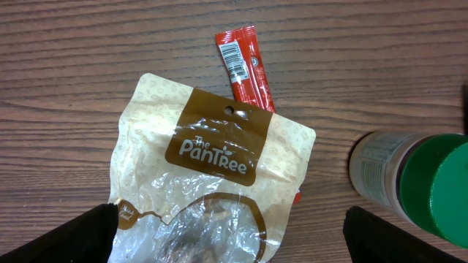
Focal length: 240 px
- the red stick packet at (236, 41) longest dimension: 6.4 cm
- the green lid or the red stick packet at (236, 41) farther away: The red stick packet
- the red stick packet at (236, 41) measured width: 3.0 cm
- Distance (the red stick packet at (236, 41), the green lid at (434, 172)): 16.0 cm
